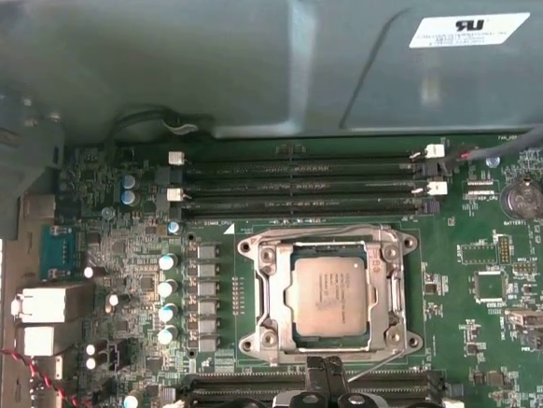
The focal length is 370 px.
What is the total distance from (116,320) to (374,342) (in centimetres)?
14.7

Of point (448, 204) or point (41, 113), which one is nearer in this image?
point (41, 113)

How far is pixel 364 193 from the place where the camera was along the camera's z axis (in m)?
0.213

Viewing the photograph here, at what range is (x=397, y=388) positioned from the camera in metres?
0.201

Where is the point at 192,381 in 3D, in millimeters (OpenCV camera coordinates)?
(-43, 98, 204)

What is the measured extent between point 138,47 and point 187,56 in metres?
0.016

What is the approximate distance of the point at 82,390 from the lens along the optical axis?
0.695ft

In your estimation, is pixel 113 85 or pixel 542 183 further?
pixel 542 183

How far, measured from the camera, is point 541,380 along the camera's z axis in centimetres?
20.2

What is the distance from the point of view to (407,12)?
10.2 cm

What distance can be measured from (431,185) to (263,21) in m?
0.133

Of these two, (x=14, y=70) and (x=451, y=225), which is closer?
(x=14, y=70)

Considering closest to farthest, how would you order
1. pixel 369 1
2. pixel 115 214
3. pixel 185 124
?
pixel 369 1 → pixel 185 124 → pixel 115 214

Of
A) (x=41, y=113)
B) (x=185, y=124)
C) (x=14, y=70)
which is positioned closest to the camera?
(x=14, y=70)

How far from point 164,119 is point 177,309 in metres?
0.107

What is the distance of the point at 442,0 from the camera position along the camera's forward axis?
96 mm

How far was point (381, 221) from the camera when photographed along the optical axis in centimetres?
21.4

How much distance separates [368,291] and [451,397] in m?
0.067

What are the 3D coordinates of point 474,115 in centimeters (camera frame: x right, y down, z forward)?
(10.6, -4.6, 19.0)

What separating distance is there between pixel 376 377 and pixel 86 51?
20.5cm

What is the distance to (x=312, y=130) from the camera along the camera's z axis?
0.693ft

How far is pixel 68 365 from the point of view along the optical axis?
206mm

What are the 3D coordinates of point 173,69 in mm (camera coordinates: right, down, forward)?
(-37, -51, 140)
